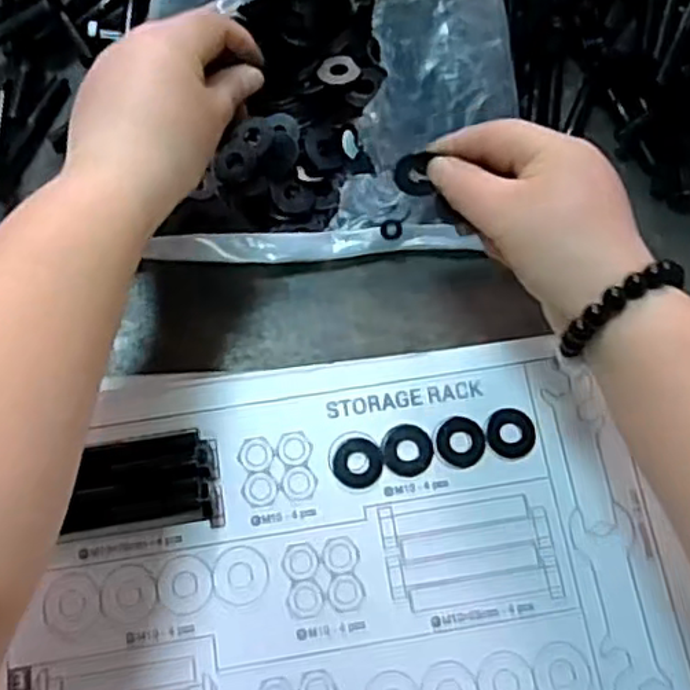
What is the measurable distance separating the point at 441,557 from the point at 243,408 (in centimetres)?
11.9

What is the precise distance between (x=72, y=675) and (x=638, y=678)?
25.2 cm

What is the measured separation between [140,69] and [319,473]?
19.6 cm

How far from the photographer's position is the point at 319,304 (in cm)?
42.8

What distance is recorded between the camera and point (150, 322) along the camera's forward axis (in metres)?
0.421

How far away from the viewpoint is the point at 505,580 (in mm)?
363

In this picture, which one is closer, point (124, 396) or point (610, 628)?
point (610, 628)

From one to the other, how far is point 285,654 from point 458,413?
13.9 centimetres

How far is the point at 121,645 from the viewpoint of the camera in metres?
0.355

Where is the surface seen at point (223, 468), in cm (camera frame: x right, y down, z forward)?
(-5.8, 5.9, 38.0)

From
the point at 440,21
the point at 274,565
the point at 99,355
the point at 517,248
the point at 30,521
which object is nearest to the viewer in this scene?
the point at 30,521

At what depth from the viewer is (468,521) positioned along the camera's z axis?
37.3 centimetres

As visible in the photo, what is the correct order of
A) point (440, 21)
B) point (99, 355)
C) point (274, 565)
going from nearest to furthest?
point (99, 355)
point (274, 565)
point (440, 21)

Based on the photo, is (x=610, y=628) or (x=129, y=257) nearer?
(x=129, y=257)

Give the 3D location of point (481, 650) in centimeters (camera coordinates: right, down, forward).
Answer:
(6.1, 13.8, 35.2)

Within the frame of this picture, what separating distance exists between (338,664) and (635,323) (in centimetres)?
19.6

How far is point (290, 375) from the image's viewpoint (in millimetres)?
399

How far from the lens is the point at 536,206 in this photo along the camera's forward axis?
12.57 inches

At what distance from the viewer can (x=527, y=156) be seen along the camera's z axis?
33.2cm

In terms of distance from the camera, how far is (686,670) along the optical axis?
1.142 ft

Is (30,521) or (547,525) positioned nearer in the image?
(30,521)

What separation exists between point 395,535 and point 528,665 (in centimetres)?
8.2

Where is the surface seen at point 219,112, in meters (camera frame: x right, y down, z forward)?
(-0.057, -0.105, 0.358)
